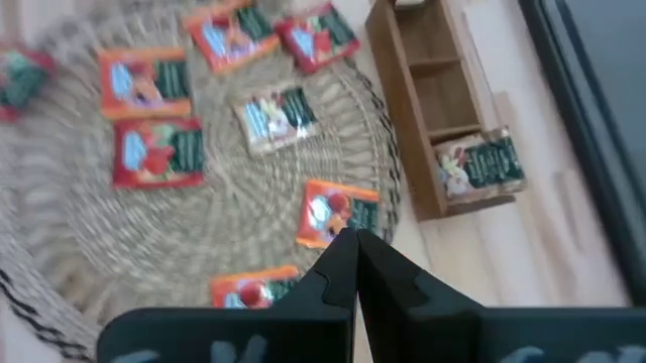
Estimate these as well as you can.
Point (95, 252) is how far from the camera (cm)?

Roughly 27 cm from the viewpoint.

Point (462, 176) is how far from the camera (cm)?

Roughly 33 cm from the viewpoint.

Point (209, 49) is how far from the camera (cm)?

Roughly 32 cm from the viewpoint.

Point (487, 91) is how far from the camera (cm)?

Roughly 41 cm from the viewpoint.

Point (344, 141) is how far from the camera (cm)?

Roughly 34 cm from the viewpoint.

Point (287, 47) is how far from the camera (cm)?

Roughly 35 cm from the viewpoint.

